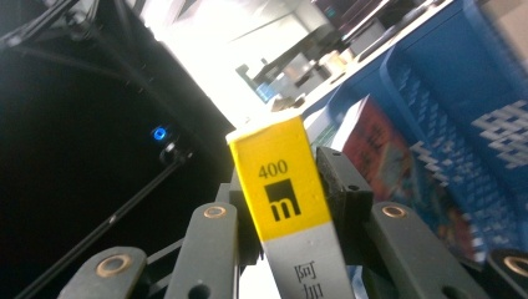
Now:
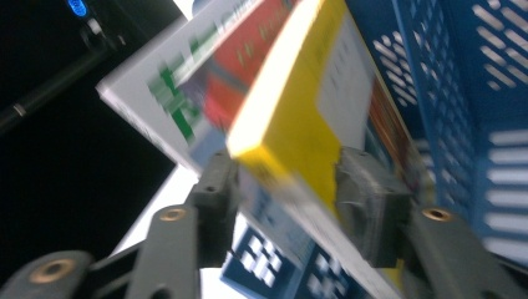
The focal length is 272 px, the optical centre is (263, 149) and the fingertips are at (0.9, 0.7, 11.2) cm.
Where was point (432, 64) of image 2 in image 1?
[454, 159]
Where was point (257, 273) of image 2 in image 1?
out of view
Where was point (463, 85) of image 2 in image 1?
[489, 168]
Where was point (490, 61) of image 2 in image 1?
[498, 150]
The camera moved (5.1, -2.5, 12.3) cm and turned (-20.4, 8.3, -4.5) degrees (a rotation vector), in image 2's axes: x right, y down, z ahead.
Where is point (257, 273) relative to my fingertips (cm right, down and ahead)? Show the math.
Same point in image 1: out of view, so can't triangulate
Depth by eye ≈ 27.7 cm
Right of the camera = (x - centre x) · depth / focal length = (257 - 263) · 27.7 / 272 = -0.6 cm
Down from the camera = (y - centre y) · depth / focal length = (273 - 149) · 27.7 / 272 = 12.6 cm
Offset = (right, down, depth) - fingertips = (-0.6, 12.6, 27.7) - (0.9, 0.7, 11.2) = (-1.5, 11.9, 16.5) cm
Would closing now pinch that exact spot? no
